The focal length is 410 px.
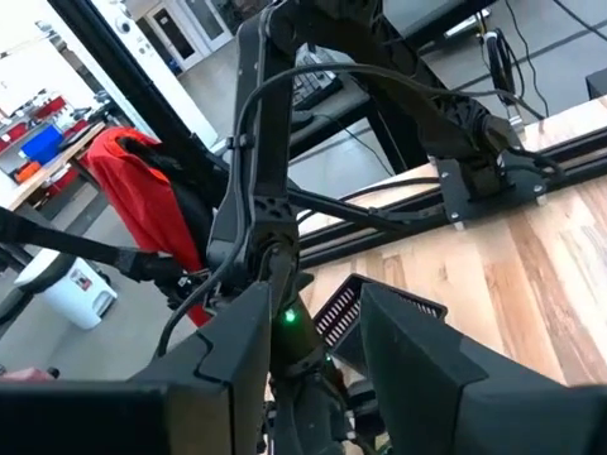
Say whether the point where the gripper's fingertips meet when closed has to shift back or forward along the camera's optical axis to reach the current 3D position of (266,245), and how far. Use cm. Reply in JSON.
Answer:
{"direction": "forward", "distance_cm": 21.2}

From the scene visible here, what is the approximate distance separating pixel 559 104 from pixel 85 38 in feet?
7.557

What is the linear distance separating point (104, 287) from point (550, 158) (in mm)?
3212

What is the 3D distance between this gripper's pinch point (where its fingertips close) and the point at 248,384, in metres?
0.040

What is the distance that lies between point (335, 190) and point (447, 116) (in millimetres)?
2023

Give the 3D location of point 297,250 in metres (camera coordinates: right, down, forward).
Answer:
(-0.005, 0.020, 0.346)

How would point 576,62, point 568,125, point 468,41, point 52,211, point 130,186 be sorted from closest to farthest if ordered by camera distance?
point 568,125
point 130,186
point 576,62
point 468,41
point 52,211

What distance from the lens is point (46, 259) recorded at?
2.726 m

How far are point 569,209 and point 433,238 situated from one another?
171 millimetres

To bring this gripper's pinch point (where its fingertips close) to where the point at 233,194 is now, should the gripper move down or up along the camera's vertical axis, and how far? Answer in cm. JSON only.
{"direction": "up", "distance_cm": 4.6}

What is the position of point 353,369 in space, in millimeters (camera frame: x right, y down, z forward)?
(62, 179, 520)

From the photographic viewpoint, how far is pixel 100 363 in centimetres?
257.0

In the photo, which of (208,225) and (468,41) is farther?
(468,41)

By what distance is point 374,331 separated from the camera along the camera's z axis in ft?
0.302

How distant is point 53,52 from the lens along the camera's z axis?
15.409 feet

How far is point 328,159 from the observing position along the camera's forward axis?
2.906m

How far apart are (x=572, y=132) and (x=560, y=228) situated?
0.198 meters

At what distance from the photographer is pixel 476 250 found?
563 millimetres

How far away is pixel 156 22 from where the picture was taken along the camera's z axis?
4711 mm

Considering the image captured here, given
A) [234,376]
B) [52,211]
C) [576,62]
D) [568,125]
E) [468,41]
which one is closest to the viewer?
[234,376]

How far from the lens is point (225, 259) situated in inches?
12.68

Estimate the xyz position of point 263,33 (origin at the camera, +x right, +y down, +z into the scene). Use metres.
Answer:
(-0.032, -0.152, 0.321)

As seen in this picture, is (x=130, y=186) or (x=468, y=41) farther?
(x=468, y=41)

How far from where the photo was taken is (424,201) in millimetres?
667

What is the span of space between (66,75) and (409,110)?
18.007 ft

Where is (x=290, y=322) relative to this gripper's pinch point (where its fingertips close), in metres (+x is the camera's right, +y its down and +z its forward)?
(-0.015, 0.062, 0.239)

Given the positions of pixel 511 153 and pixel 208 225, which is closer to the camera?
pixel 511 153
